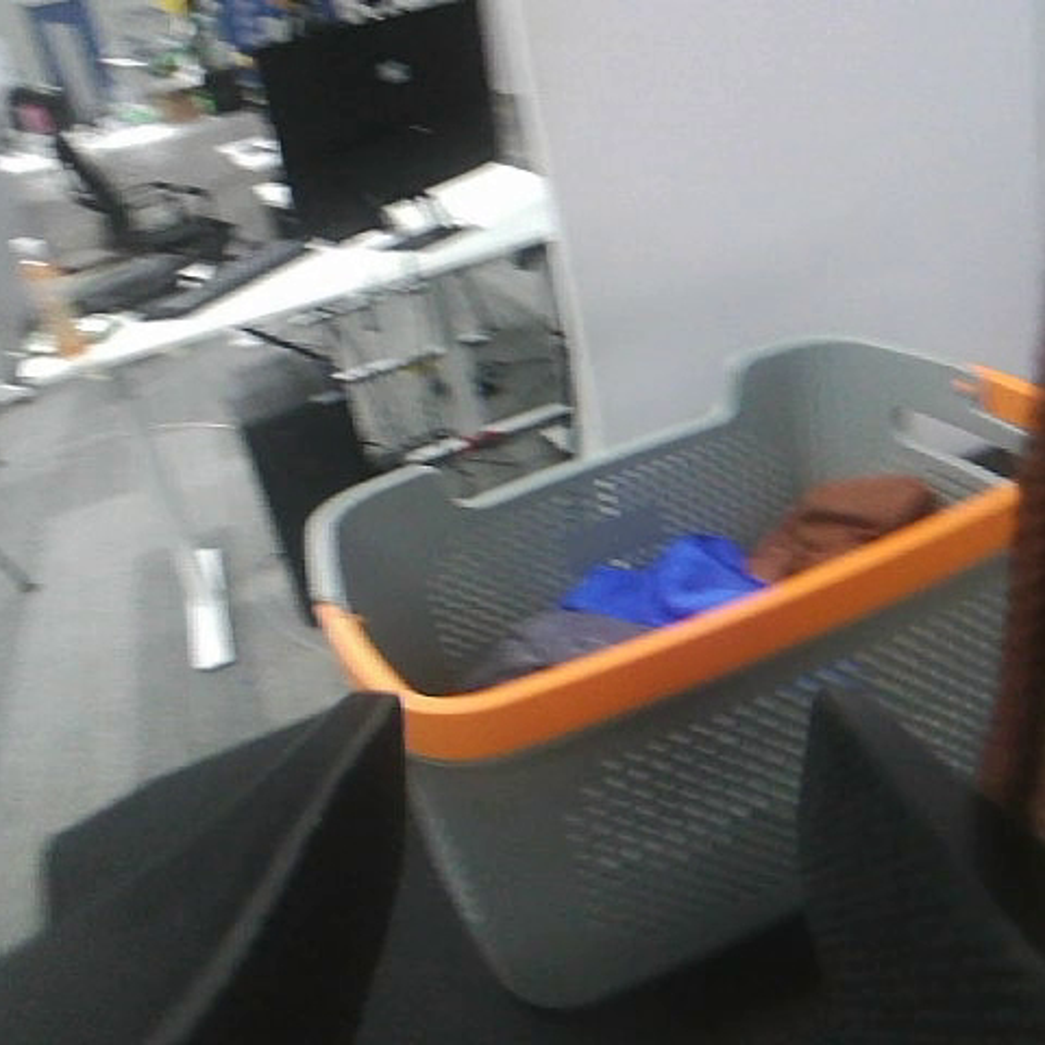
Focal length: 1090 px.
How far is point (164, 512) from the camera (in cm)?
263.0
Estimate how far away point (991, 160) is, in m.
0.89
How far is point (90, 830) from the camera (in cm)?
72.0
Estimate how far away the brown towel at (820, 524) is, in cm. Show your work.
Actual size ~ 12.6 cm
Edge pixels: (750, 557), (920, 479)
Size in the image = sqrt((920 - 750)**2 + (557 - 479)**2) = 187 px
Depth = focal length * actual size / size in the image = 1090 * 12.6 / 187 = 73.4 cm
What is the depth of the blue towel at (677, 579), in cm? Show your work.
Actual size ~ 11.6 cm
Edge pixels: (585, 611), (745, 556)
Size in the image = sqrt((745 - 585)**2 + (611 - 556)**2) = 169 px
Depth = focal length * actual size / size in the image = 1090 * 11.6 / 169 = 74.8 cm
